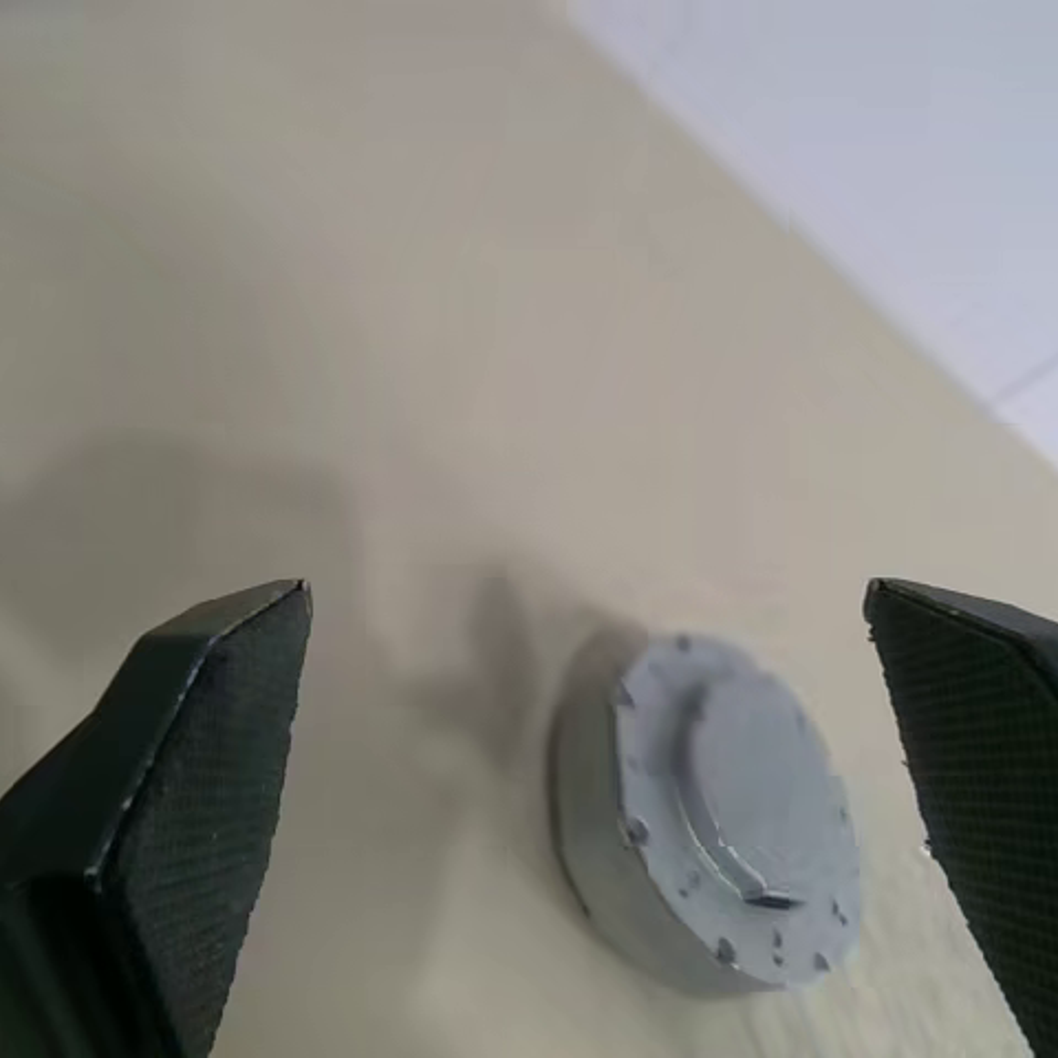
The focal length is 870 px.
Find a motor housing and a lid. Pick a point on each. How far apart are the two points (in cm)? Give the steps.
Motor housing: at (620, 869), depth ≈ 19.0 cm
Lid: at (752, 785), depth ≈ 20.1 cm
Offset in the image plane ≈ 3.5 cm
Depth offset = 20.1 - 19.0 = 1.1 cm
Total distance = √(offset in the image plane² + depth offset²) = √(3.5² + 1.1²) = 3.7 cm
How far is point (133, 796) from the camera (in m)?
0.061
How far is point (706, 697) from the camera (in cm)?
21.1
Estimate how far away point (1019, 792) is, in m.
0.074
